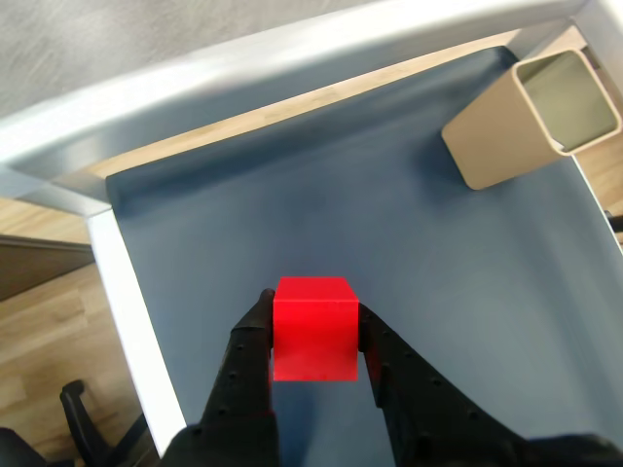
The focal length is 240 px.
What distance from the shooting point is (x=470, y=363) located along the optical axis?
8.48 inches

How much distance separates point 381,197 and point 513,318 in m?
0.167

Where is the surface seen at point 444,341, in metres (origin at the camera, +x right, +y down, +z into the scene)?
(0.126, 0.097, 0.216)

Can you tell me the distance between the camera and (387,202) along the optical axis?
0.230 m

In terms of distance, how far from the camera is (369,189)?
0.756 feet

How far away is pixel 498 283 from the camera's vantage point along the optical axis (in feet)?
0.743

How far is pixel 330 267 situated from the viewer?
21.9 centimetres

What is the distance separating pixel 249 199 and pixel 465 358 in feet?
0.797

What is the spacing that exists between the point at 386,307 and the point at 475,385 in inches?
4.12

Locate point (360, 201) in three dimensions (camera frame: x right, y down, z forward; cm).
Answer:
(5.4, -3.0, 22.8)

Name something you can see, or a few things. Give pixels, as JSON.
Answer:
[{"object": "red cube", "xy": [313, 328]}, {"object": "box", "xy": [496, 141]}]

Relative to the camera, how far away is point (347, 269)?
0.220 m

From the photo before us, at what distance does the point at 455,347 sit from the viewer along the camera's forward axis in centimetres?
21.6

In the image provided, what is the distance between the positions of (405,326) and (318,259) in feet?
0.322

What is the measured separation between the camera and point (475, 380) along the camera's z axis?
214 millimetres
